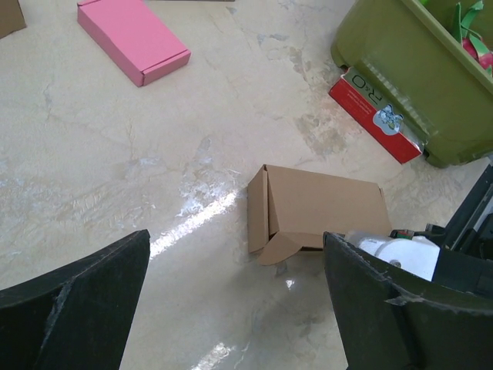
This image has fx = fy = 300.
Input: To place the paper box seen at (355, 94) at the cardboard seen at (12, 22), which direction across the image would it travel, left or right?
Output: left
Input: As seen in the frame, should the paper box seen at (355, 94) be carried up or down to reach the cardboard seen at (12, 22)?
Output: up
